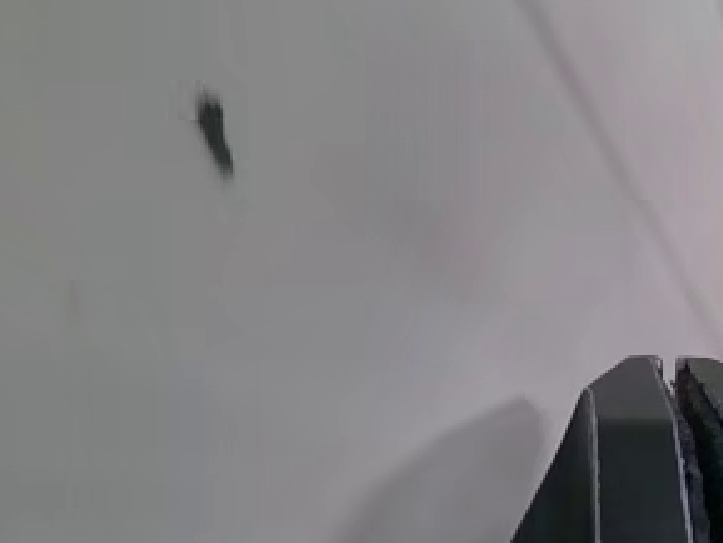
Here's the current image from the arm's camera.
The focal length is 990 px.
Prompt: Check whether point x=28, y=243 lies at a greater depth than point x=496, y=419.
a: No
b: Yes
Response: a

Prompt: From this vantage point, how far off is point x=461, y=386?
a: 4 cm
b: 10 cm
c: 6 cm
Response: b

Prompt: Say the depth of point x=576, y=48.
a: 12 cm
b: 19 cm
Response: a

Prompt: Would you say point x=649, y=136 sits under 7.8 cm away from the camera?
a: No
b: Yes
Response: a

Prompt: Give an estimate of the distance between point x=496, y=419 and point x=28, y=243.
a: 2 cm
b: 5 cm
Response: b

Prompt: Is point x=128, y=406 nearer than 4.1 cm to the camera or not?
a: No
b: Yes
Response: a

